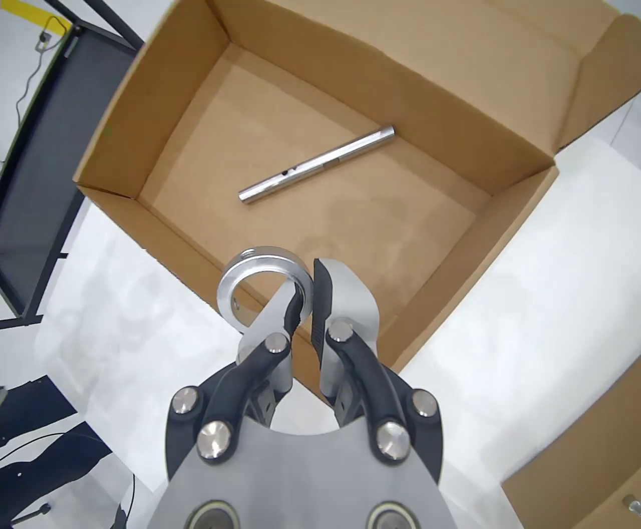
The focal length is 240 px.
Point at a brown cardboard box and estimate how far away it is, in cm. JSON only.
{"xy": [237, 90], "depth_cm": 24.9}
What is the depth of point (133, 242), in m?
0.282
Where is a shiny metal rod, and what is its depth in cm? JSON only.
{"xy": [330, 159], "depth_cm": 22.0}
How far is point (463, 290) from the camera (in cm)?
15.2
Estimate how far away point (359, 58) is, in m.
0.167
